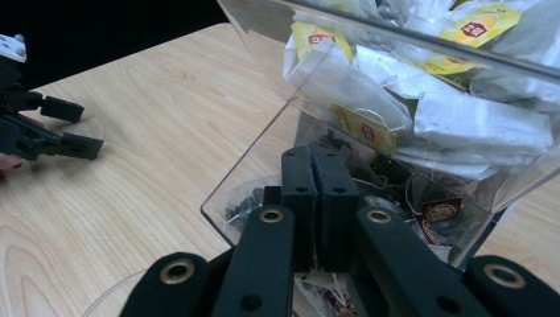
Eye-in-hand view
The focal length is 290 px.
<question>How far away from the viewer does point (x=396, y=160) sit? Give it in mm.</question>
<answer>131 mm</answer>
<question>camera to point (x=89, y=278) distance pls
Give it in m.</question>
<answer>0.23 m</answer>
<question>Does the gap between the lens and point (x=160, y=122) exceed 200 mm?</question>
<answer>yes</answer>
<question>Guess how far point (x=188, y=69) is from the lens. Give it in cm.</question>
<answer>48 cm</answer>
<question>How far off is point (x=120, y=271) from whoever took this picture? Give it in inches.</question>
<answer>9 in</answer>
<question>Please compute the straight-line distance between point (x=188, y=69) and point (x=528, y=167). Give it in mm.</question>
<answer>474 mm</answer>
